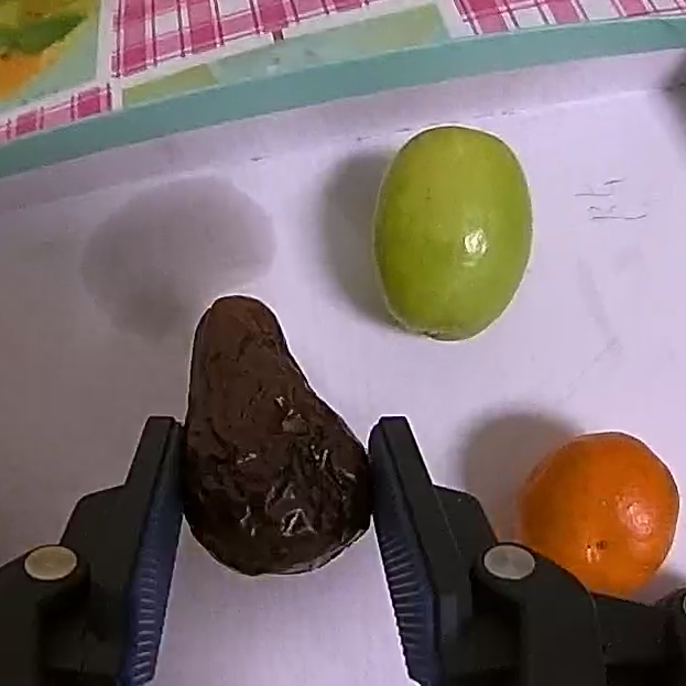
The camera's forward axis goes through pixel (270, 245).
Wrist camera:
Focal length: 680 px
**Please provide the camera-relative position of the dark avocado as an (x, y, z) triple in cm, using the convention x right, y down, z forward.**
(0.1, 3.0, 10.1)

